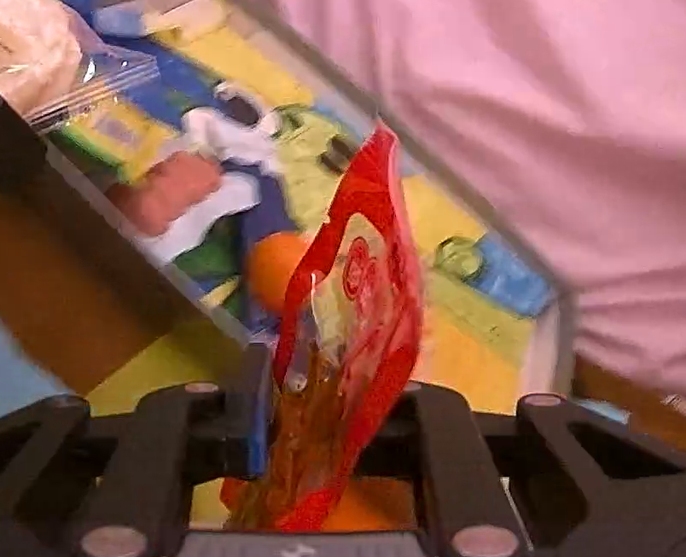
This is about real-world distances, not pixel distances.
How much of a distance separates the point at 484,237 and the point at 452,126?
8.1 centimetres

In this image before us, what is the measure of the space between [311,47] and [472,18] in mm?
117

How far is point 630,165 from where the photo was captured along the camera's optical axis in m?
0.410

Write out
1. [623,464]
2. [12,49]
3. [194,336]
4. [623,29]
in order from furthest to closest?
[623,29] > [194,336] > [12,49] > [623,464]

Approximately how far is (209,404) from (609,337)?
1.292ft

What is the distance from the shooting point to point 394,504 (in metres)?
0.244

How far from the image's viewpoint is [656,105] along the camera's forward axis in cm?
39.8

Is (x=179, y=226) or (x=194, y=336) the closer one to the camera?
(x=194, y=336)

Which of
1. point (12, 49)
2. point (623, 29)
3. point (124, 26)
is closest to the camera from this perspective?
point (12, 49)

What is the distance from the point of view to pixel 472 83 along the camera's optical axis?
415 millimetres

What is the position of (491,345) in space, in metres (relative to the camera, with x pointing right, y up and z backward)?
(0.092, -0.042, -0.384)

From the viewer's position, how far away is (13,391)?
20.0cm

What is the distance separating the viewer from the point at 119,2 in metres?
0.338

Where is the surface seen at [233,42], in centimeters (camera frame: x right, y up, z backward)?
(-7.7, 16.8, -42.4)

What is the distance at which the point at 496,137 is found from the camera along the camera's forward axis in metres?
0.426

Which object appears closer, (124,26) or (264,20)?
(124,26)

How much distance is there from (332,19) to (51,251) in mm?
280

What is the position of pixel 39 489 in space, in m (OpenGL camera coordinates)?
(-0.035, -0.026, -0.065)

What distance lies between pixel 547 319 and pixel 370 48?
226 mm

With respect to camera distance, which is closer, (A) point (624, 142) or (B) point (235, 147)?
(B) point (235, 147)

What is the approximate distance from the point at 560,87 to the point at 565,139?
36mm

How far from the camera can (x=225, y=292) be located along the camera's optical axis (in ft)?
0.886

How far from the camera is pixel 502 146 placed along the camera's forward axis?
0.427m
